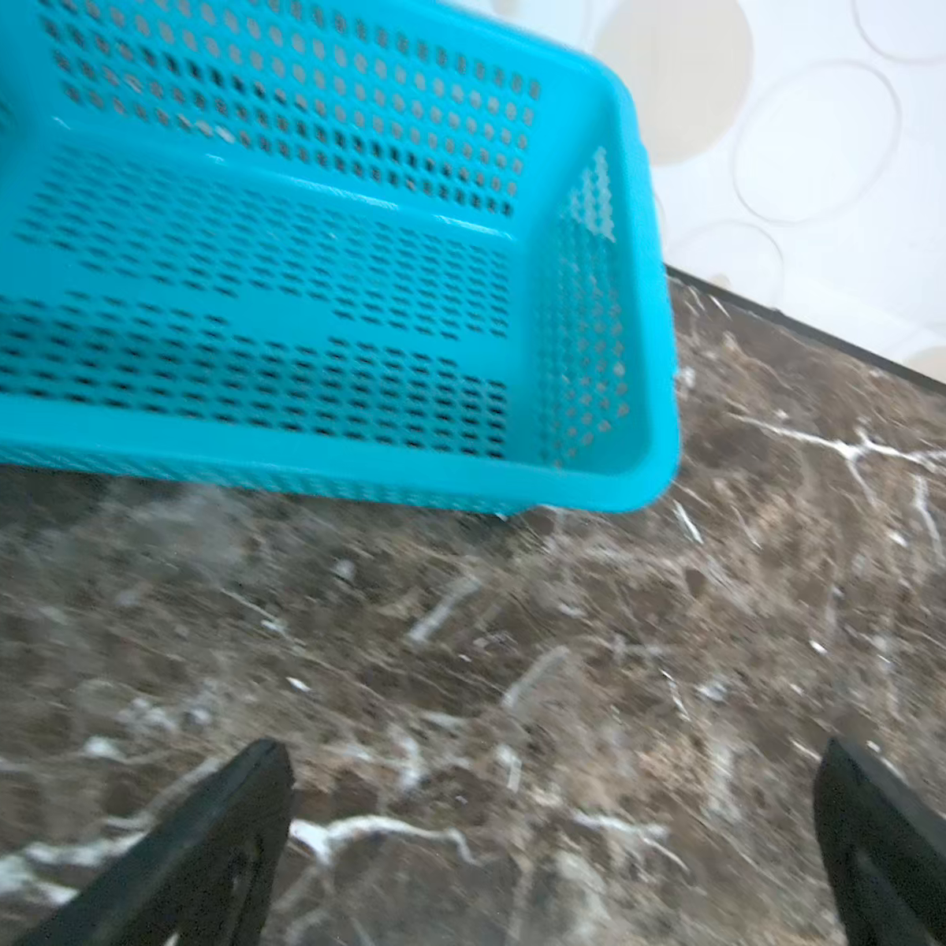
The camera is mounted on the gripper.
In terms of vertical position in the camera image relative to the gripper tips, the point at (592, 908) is further down.
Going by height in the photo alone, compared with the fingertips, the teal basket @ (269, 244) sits higher.
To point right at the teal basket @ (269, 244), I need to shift 0.160 meters left and 0.060 meters up.
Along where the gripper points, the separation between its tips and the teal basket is 0.275 meters.
